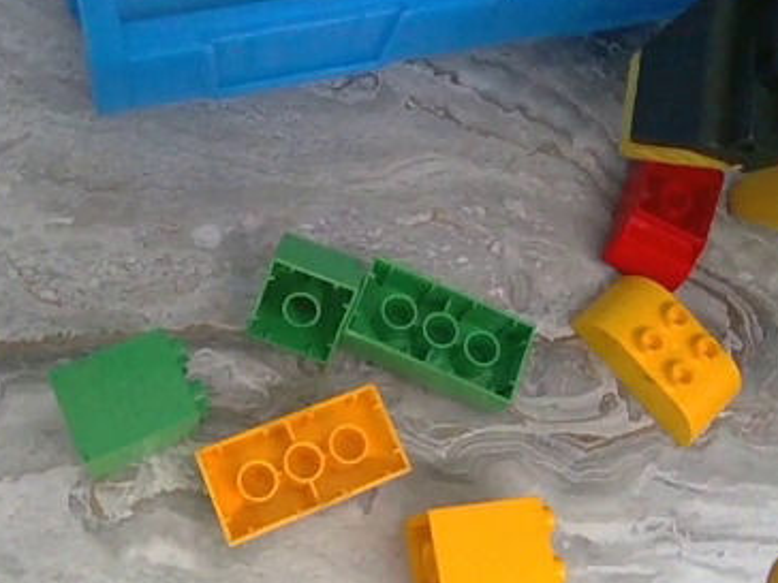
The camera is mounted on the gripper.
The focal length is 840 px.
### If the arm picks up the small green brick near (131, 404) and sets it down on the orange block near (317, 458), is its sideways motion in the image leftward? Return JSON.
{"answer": "no"}

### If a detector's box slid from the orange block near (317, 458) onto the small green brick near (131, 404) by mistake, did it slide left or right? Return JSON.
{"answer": "left"}

